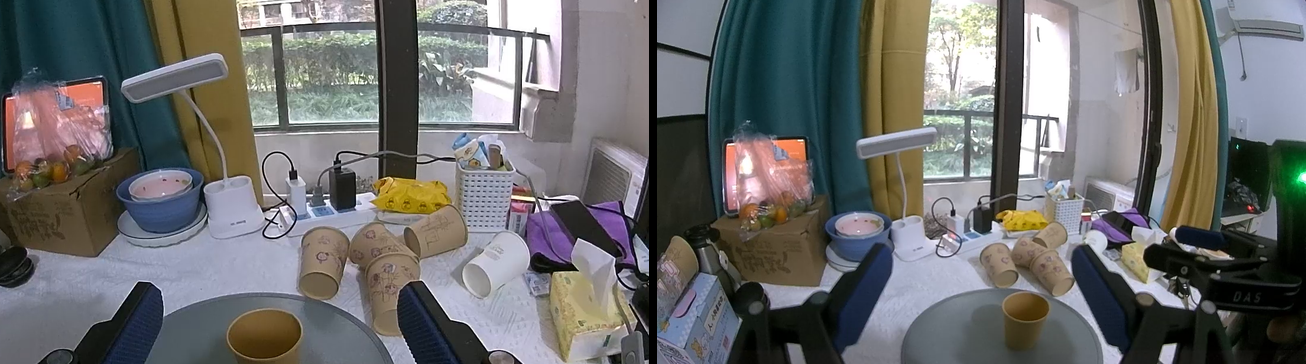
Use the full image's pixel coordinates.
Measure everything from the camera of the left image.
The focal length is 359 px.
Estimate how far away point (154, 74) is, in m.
0.439
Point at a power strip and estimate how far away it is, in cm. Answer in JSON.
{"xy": [333, 211], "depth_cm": 62.8}
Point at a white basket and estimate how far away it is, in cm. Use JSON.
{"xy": [486, 193], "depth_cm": 51.8}
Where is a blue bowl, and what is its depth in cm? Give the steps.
Position in the image: (161, 208)
Edges: (123, 204), (199, 198)
Size in the image = √((199 − 123)² + (204 − 198)²) = 76 px
Physical size ≈ 13.4 cm
Depth = focal length × physical size ÷ size in the image = 359 × 13.4 ÷ 76 = 63.3 cm
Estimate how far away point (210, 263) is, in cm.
54.0
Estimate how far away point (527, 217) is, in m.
0.488
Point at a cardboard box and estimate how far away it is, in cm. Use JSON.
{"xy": [66, 208], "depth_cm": 51.8}
